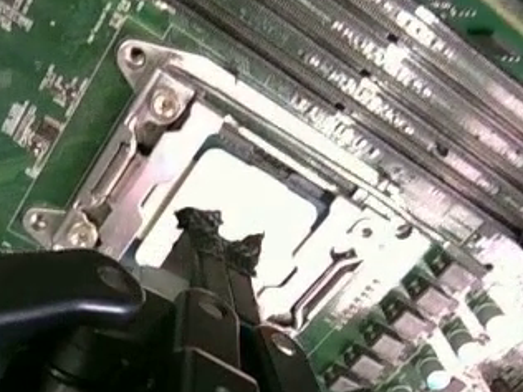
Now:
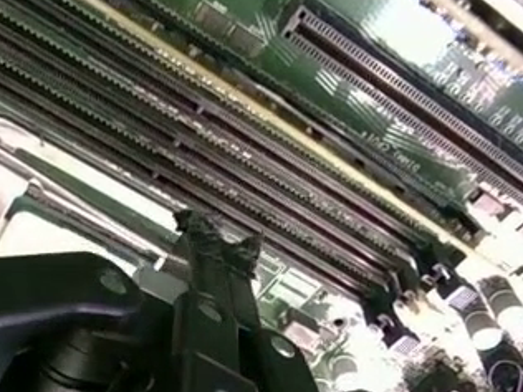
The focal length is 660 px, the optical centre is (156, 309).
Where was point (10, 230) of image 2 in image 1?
[197, 170]
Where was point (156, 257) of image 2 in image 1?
[332, 197]
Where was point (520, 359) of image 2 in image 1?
out of view
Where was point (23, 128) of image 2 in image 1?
[220, 66]
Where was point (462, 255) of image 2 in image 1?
out of view
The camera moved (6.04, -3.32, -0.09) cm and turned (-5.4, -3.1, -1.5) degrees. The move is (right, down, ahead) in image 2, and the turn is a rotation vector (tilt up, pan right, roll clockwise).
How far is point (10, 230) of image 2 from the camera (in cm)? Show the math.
Match in image 1: (197, 170)
Lens distortion: small
Corrected for the turn = (197, 170) rotated by (5.4, 3.1, 1.5) degrees = (239, 104)
Disparity in x = 239 - 10 = 229 px
Pixels from centre = 239 - 156 = 83 px
Depth = (focal length * move right - pixels from centre * move ahead) / disparity = (660 * 6.04 - 83 * (-0.09)) / 229 = (3986.4 - (-7.47)) / 229 = 3993.87 / 229 = 17.4 cm
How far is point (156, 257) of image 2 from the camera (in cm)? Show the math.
Match in image 1: (332, 197)
Lens distortion: small
Corrected for the turn = (332, 197) rotated by (5.4, 3.1, 1.5) degrees = (379, 135)
Disparity in x = 379 - 156 = 223 px
Pixels from centre = 379 - 156 = 223 px
Depth = (focal length * move right - pixels from centre * move ahead) / disparity = (660 * 6.04 - 223 * (-0.09)) / 223 = (3986.4 - (-20.07)) / 223 = 4006.47 / 223 = 18.0 cm
